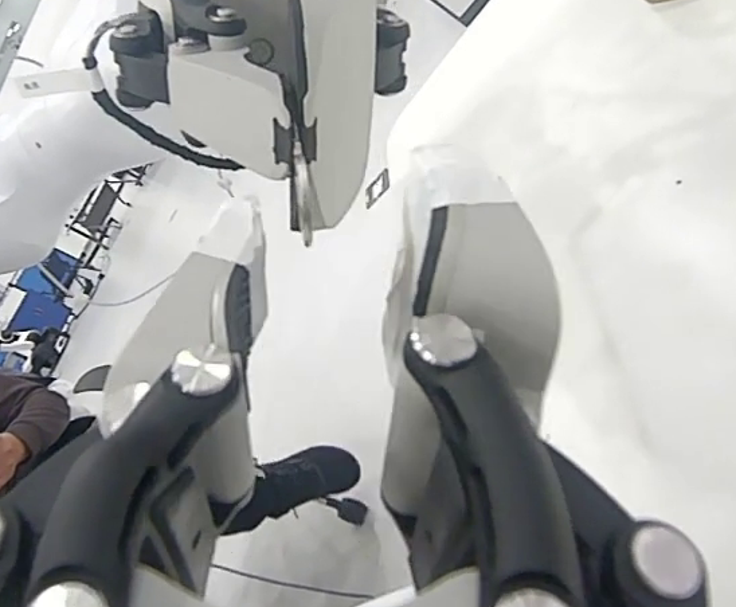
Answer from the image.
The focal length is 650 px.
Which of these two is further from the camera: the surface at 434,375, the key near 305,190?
key near 305,190
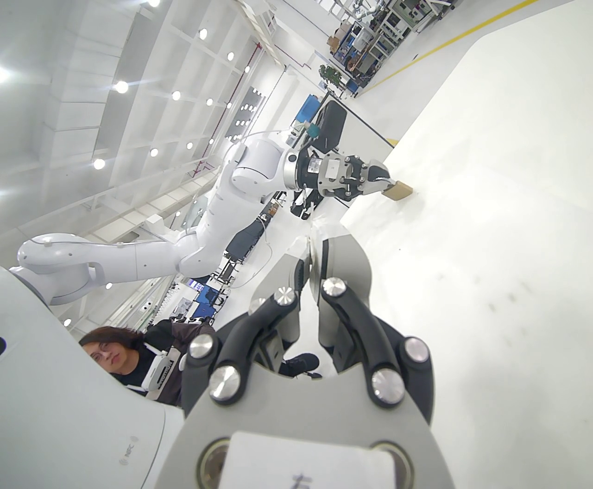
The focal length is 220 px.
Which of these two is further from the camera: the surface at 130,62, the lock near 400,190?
surface at 130,62
